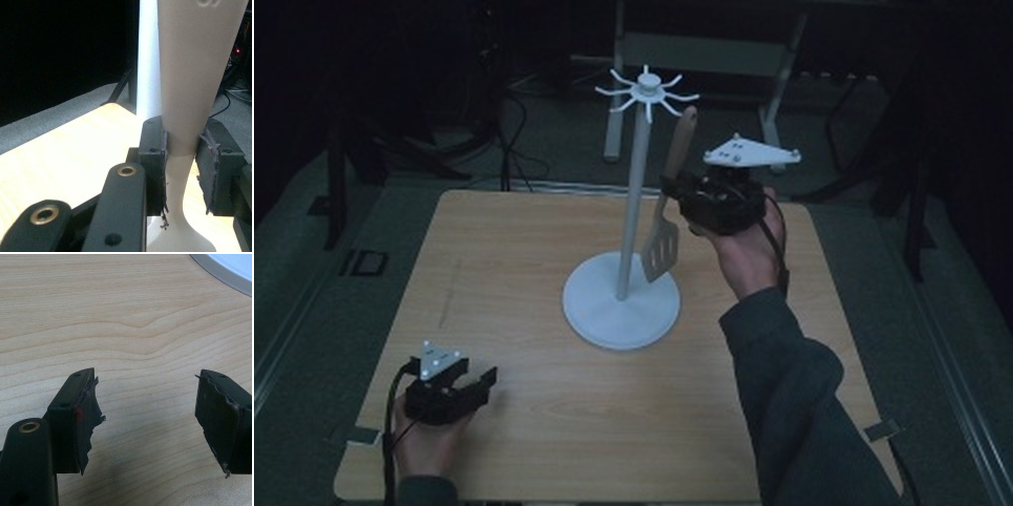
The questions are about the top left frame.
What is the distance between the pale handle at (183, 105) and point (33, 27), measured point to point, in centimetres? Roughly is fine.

130 centimeters

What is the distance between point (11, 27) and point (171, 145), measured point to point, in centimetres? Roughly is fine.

126 centimeters

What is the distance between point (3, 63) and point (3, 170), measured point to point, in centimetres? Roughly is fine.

85 centimeters

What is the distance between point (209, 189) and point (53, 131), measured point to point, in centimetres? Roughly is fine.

56 centimeters

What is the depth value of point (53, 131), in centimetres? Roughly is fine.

60 centimeters

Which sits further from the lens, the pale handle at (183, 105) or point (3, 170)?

point (3, 170)

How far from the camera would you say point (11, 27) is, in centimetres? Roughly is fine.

113 centimeters

